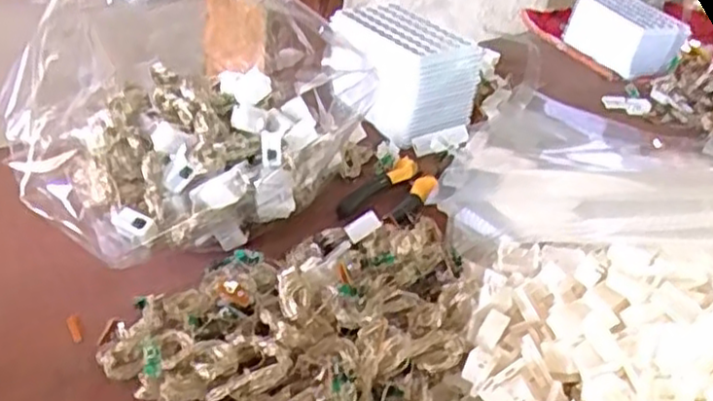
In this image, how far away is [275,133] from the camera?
54.9 centimetres

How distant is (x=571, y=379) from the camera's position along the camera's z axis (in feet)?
1.339

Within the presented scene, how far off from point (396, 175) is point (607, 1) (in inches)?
20.68

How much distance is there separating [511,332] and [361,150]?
10.81 inches

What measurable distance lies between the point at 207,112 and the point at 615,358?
32.0 cm

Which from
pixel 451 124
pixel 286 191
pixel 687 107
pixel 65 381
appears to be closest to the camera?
pixel 65 381

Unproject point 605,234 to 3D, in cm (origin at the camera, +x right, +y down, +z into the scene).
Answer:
(16.1, 2.2, 45.9)

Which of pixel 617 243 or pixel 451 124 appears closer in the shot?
pixel 617 243

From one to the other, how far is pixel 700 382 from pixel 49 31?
43.7 cm

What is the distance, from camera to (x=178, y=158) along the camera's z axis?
1.664 feet

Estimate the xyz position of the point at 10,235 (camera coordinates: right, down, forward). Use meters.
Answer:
(-0.245, 0.024, 0.507)

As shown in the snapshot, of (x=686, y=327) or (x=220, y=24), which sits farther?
(x=220, y=24)

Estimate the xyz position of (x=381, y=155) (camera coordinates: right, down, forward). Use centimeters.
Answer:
(2.4, -4.2, 66.4)

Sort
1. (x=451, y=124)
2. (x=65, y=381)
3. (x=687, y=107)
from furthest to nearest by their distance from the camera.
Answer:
(x=687, y=107) > (x=451, y=124) > (x=65, y=381)

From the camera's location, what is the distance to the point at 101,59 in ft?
1.764

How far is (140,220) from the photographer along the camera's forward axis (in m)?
0.480

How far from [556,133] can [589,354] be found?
0.403 meters

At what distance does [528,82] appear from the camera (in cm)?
87.7

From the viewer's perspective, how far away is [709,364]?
14.85 inches

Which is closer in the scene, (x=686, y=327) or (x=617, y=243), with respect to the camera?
(x=686, y=327)

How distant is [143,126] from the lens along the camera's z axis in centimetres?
52.6

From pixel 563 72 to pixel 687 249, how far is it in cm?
52.3

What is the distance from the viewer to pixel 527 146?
72.5 centimetres
